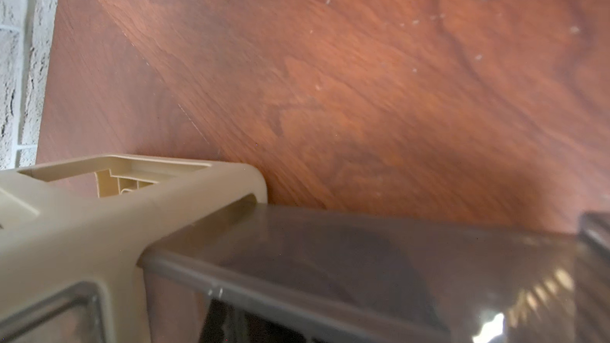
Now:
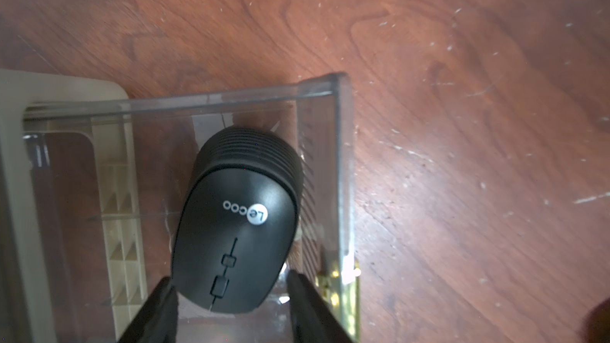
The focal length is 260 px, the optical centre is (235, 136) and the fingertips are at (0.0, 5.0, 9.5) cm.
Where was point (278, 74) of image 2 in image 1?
[535, 182]
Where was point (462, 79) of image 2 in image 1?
out of view
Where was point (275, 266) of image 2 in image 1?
out of view
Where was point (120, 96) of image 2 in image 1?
[254, 185]
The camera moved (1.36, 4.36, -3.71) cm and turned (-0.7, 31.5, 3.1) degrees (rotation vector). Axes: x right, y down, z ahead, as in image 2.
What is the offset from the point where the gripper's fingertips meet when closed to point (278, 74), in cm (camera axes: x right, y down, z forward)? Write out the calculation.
Same point in image 1: (535, 182)
Lens distortion: small
Corrected for the turn = (535, 182) rotated by (0.7, -31.5, -3.1) degrees = (318, 157)
Shift in y = 157 − 74 = 83 px
Pixels from centre = 157 − 136 = 21 px
Depth = (focal length × move down − pixels from centre × move ahead) / shift = (260 × 4.36 − 21 × (-3.71)) / 83 = (1133.6 − (-77.91)) / 83 = 1211.51 / 83 = 14.6 cm
Right of the camera ≈ 2.4 cm
Down from the camera ≈ -3.3 cm
Offset = (right, down, depth) − fingertips = (2.4, -3.3, 14.6) − (0.0, 5.0, 9.5) = (2.4, -8.3, 5.1) cm
Between the fingers? no
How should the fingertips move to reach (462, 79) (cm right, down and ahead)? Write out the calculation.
Same point in image 1: out of view, so can't triangulate
Depth by eye ≈ 14.5 cm
Right of the camera ≈ 12.7 cm
Down from the camera ≈ -3.0 cm
Offset = (right, down, depth) − fingertips = (12.7, -3.0, 14.5) − (0.0, 5.0, 9.5) = (12.7, -8.0, 5.0) cm
Between the fingers? no
